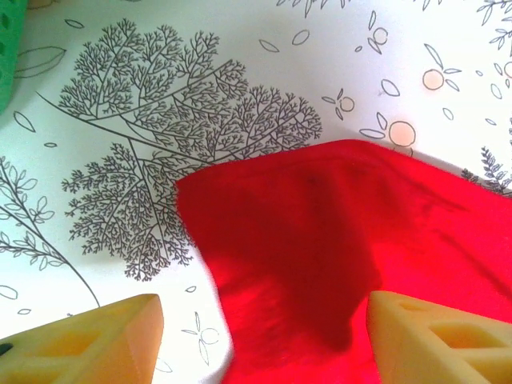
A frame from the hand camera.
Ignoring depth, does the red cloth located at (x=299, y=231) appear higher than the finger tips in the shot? yes
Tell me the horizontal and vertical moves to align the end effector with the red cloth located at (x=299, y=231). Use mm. right 13 / up 8
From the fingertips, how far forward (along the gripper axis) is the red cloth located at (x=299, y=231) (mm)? 28
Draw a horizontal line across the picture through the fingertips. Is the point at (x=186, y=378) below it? yes
